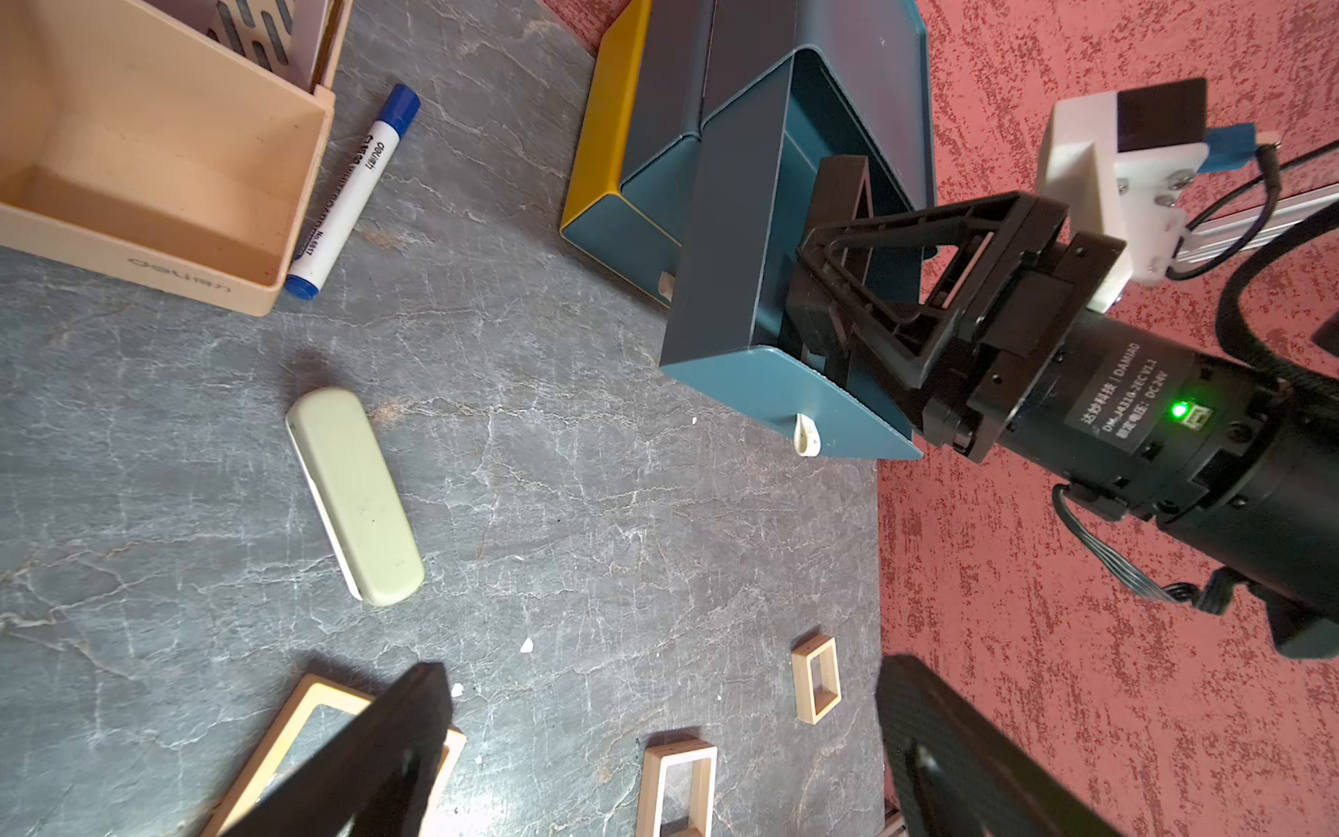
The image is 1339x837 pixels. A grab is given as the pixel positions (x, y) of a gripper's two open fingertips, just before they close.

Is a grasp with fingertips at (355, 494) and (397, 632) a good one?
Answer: No

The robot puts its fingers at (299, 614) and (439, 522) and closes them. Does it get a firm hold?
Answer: Yes

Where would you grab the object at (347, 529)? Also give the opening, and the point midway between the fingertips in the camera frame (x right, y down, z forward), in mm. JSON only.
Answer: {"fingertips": [[291, 520], [399, 478]], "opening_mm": 51, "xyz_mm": [-168, 41, 250]}

